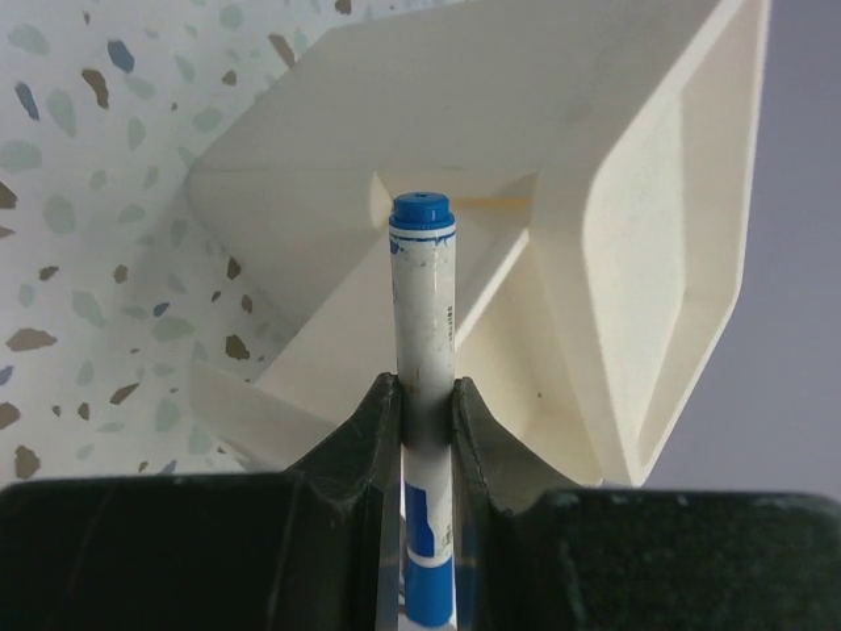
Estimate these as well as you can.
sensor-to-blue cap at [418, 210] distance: 11.5 cm
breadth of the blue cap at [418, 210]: 1.3 cm
